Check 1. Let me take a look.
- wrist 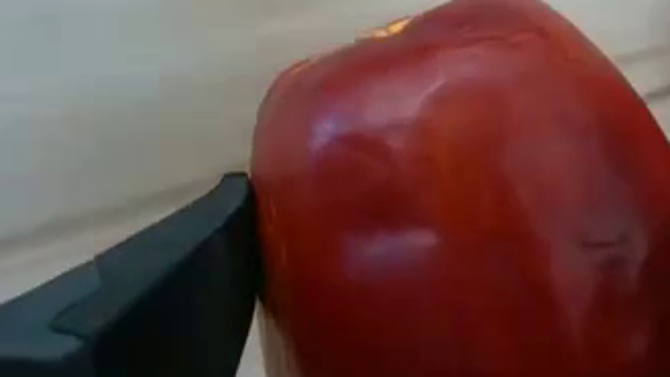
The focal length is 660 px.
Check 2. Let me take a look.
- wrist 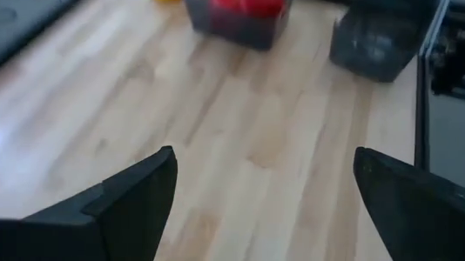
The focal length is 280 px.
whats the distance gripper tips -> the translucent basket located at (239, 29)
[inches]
The gap is 17.6 inches.

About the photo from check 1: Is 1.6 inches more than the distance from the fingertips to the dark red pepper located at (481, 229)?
yep

